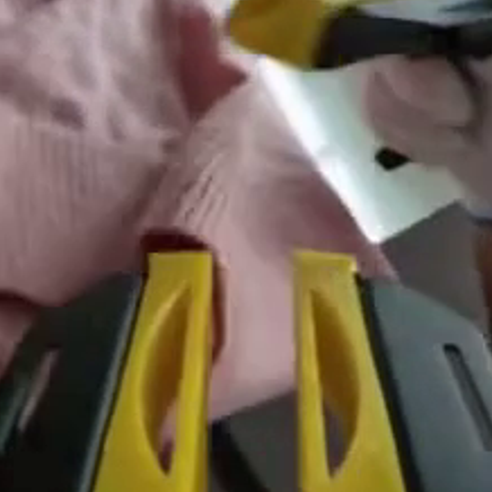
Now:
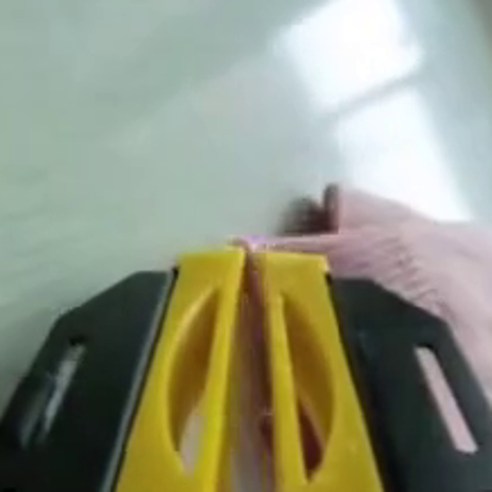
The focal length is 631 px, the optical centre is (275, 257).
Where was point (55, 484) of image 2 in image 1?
on the gripper
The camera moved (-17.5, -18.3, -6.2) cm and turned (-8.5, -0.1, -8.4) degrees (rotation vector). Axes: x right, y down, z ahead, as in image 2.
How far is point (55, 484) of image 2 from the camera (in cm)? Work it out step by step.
Same point in image 1: it moves with the camera, so can't triangulate
Estimated depth: about 7.5 cm
